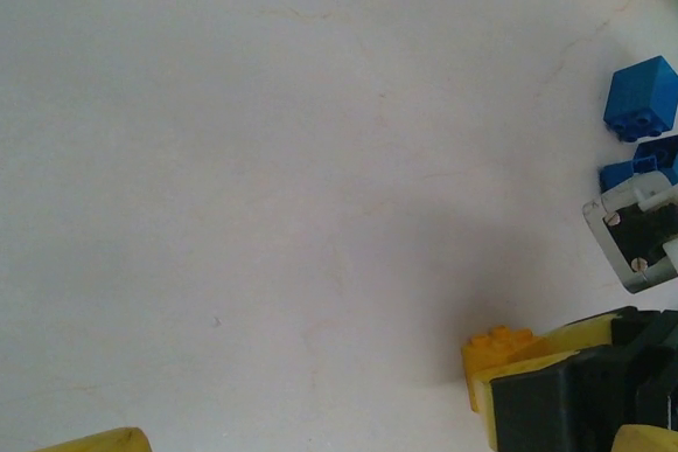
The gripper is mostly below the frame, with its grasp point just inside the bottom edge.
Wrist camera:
Operator: The gripper needs to line up with the blue lego at (645, 90); what side-to-side move does that take (cm)?
Robot: 17 centimetres to the right
Operator: Along the gripper's pointing direction, how far is the fingertip plane from the blue lego at (645, 90) (cm)?
Robot: 25 centimetres
Operator: To center the gripper's aim on the blue lego at (645, 90), which vertical direction in the camera picture?
Robot: Up
